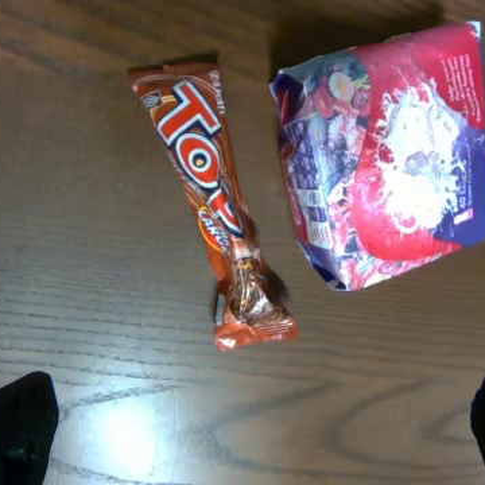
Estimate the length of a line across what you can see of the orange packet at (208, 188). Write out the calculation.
True span ≈ 16.9 cm
Opposite edges: (172, 67), (255, 341)
Span in the image = √((255 − 172)² + (341 − 67)²) = 286 px
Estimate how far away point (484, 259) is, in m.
0.348
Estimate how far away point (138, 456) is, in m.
0.290
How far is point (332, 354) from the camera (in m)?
0.321
